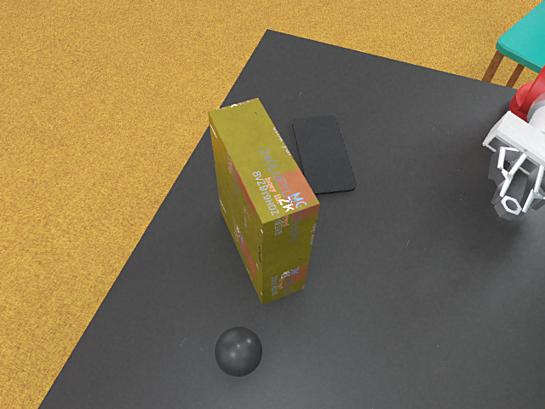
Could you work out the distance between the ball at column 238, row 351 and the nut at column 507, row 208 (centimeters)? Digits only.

37.0

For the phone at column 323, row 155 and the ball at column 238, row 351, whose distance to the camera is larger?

phone

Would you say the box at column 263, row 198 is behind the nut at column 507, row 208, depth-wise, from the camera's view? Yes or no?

No.

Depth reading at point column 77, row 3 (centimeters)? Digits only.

223.8

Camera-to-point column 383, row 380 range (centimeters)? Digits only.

56.2

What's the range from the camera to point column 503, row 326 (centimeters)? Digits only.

60.3

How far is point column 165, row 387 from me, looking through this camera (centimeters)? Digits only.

55.2

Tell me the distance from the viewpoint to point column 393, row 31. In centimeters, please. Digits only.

216.9

